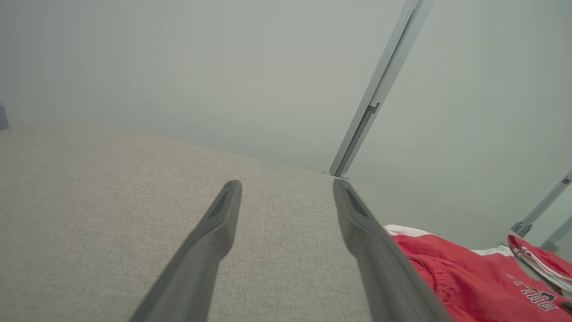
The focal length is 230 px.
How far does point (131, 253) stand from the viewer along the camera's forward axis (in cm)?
19.2

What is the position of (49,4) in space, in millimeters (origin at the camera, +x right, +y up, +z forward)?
(-519, 343, 492)

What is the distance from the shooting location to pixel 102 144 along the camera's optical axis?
330 mm

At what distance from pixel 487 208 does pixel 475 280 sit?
97.0cm

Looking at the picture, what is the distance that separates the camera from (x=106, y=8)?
20.11 inches

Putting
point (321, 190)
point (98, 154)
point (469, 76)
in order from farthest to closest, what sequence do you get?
point (469, 76), point (321, 190), point (98, 154)

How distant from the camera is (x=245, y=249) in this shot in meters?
0.229

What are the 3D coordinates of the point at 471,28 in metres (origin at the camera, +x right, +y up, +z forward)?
(0.510, 0.368, 0.615)

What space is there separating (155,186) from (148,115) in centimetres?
44.5

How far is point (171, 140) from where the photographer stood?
399mm

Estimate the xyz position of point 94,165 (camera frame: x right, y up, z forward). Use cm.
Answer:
(-23.2, -0.6, 27.8)

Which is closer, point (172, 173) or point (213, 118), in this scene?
point (172, 173)

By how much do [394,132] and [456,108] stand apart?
20.6 centimetres

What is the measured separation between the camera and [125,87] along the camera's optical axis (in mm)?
594

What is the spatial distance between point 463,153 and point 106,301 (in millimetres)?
1007

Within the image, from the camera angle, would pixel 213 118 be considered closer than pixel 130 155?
No

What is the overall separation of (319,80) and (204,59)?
30.1cm

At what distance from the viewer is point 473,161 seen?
82.1 centimetres

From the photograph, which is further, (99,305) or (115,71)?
(115,71)

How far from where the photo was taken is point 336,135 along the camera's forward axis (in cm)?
72.4

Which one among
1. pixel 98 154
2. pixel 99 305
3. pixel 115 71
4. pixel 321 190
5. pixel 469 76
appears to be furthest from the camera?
pixel 469 76

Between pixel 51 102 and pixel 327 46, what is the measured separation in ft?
2.393

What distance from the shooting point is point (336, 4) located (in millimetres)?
561
